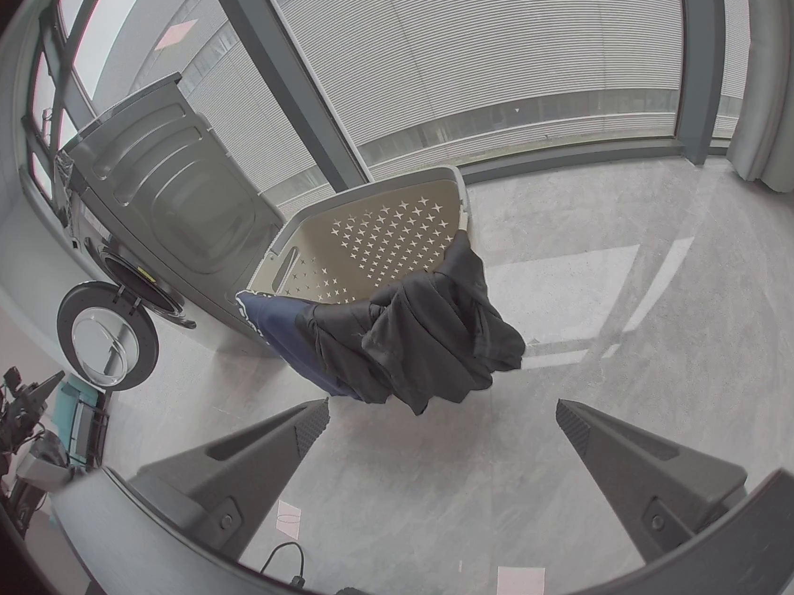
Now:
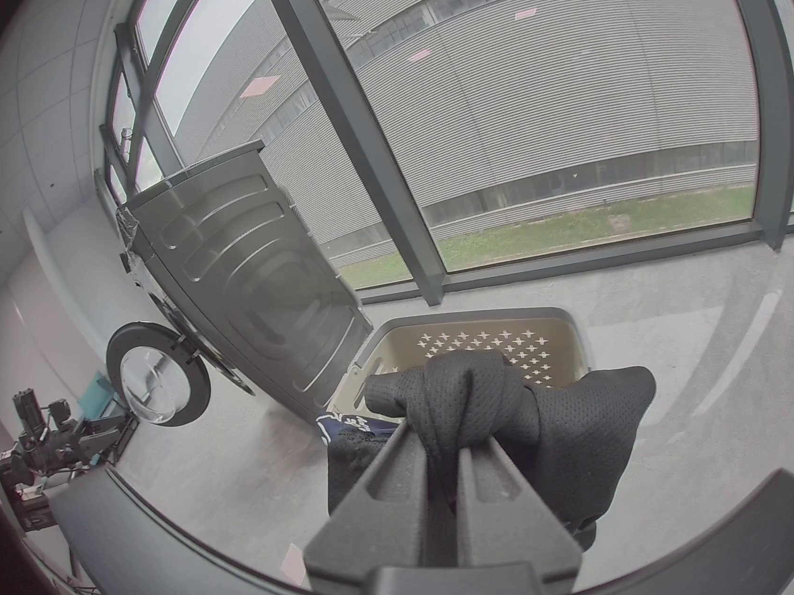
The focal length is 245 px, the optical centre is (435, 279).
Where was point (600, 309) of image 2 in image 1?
[516, 206]
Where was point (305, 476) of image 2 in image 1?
[256, 399]
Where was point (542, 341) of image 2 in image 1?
[437, 207]
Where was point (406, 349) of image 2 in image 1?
[321, 239]
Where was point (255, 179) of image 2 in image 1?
[174, 108]
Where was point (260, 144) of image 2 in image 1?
[177, 76]
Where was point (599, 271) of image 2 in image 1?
[517, 176]
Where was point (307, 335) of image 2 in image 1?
[234, 249]
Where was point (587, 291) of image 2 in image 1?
[504, 192]
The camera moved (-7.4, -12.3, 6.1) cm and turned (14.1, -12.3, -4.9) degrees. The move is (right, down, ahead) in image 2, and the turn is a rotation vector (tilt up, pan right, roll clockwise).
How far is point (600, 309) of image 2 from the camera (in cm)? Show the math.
Match in image 1: (516, 206)
Lens distortion: too large to triangulate
Estimated depth ~ 70.6 cm
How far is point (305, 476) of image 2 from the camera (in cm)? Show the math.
Match in image 1: (256, 399)
Lens distortion: too large to triangulate
Estimated depth ~ 59.6 cm
